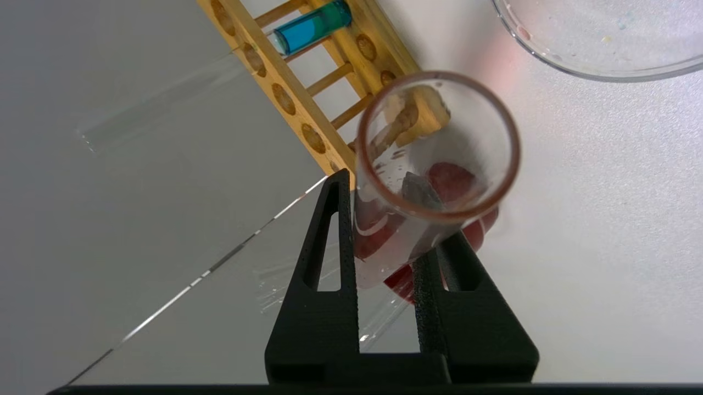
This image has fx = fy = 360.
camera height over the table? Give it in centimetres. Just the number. 17.4
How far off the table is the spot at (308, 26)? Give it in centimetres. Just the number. 4.3
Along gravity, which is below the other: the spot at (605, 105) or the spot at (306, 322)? spot at (605, 105)
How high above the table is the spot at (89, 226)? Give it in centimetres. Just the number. 24.8
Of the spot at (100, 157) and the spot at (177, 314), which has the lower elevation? spot at (100, 157)
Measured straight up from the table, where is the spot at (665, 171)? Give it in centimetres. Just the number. 0.0
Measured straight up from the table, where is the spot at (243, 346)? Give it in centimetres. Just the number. 21.9
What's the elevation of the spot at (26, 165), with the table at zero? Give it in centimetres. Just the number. 25.1
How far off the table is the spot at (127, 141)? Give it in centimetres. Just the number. 16.8
